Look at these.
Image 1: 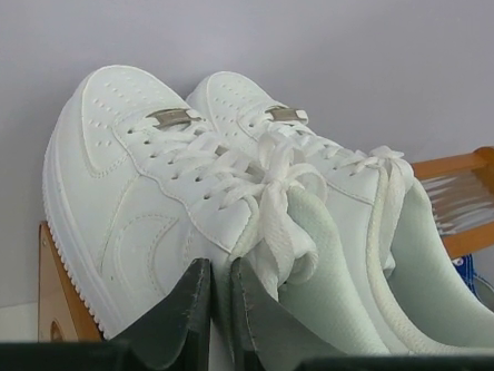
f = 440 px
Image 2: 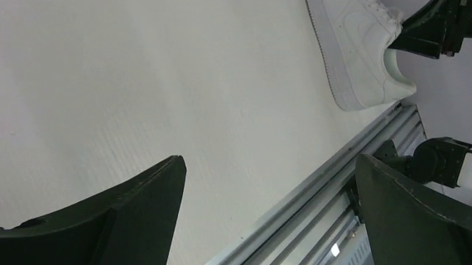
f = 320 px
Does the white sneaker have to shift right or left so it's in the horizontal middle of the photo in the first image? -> Left
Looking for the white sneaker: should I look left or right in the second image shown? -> Right
